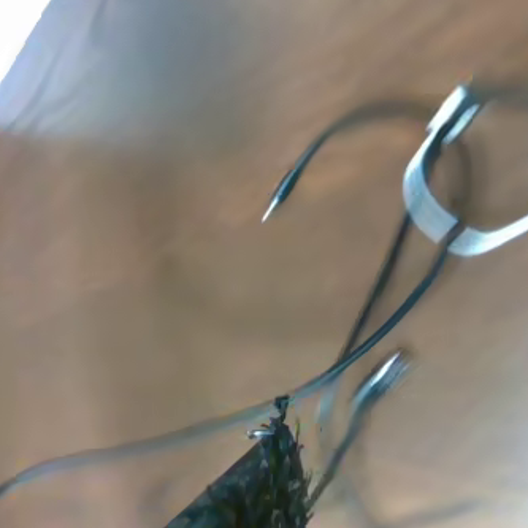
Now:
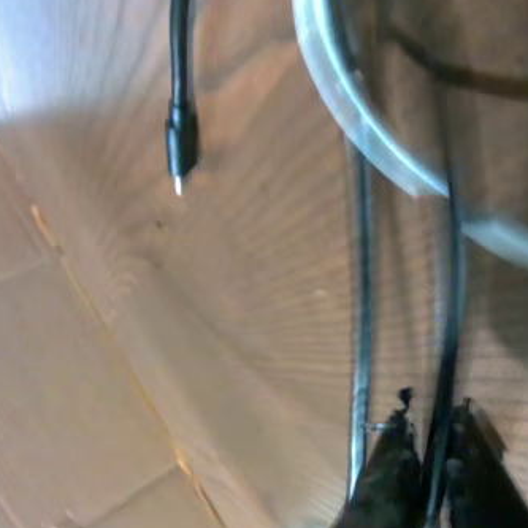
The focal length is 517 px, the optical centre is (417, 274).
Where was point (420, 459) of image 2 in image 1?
on the gripper
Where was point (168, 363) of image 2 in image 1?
[108, 353]
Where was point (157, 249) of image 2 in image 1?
[184, 246]
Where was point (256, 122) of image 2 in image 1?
[337, 183]
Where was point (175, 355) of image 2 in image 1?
[128, 342]
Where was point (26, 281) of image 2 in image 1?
out of view
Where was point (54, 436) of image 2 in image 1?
out of view
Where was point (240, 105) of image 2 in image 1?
[331, 173]
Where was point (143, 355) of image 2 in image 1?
[63, 351]
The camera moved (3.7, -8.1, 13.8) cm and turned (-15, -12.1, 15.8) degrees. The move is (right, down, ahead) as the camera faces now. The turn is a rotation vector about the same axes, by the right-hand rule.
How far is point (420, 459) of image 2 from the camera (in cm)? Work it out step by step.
In image 1: it moves with the camera, so can't triangulate
Estimated depth ~ 8.3 cm
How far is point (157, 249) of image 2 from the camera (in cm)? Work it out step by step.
In image 1: (184, 246)
Lens distortion: small
With the camera's turn undone = (184, 246) rotated by (15, 12.1, -15.8) degrees = (282, 162)
Shift in x = 282 - 157 = 125 px
Pixels from centre = 282 - 417 = -135 px
Depth = (focal length * move right - pixels from centre * move ahead) / shift = (517 * 3.7 - (-135) * 13.8) / 125 = (1912.9 - (-1863)) / 125 = 3775.9 / 125 = 30.2 cm
